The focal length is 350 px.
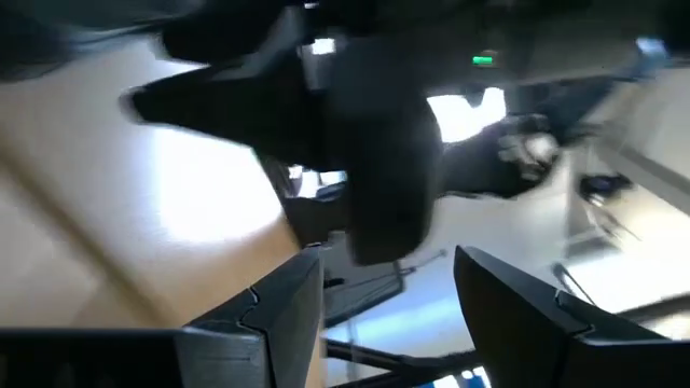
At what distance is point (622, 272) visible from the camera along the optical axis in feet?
9.357

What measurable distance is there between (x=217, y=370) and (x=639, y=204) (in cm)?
362.0

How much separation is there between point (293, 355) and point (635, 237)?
360.6 centimetres

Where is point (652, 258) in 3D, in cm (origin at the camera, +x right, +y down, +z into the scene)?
(242.3, 48.1, 274.5)

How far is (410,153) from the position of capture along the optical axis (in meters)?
0.096

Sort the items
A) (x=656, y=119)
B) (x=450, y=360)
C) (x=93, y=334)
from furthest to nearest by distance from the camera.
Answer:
(x=656, y=119)
(x=450, y=360)
(x=93, y=334)

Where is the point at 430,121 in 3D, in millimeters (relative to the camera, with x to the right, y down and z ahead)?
(22, -20, 93)

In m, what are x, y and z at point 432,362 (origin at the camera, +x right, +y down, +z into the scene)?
(0.151, 0.294, 0.618)

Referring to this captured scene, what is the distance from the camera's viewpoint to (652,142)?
252.4cm

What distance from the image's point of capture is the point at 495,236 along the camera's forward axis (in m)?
3.046

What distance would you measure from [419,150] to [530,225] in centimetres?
335.0

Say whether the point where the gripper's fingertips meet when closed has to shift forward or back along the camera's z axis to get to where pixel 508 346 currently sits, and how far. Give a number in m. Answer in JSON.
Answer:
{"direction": "back", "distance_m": 0.044}

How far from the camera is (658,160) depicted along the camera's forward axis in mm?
2517

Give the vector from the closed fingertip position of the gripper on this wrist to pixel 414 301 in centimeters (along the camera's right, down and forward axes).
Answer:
(55.4, 86.2, 285.5)

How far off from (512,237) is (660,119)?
1.344 m

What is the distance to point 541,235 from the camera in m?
3.072

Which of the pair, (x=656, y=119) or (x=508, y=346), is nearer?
(x=508, y=346)

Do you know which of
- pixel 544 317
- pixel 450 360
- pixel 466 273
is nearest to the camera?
pixel 544 317

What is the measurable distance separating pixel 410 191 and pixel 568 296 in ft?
0.157

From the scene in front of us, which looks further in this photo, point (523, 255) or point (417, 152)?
point (523, 255)

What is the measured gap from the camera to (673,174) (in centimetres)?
246.4

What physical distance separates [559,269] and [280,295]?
3.704 m

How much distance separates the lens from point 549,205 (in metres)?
2.989

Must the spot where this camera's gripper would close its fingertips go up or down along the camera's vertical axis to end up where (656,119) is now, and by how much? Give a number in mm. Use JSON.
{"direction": "up", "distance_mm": 588}

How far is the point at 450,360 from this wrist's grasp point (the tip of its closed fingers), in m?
0.595

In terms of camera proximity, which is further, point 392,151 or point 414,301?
point 414,301

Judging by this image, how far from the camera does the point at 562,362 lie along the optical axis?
0.054 m
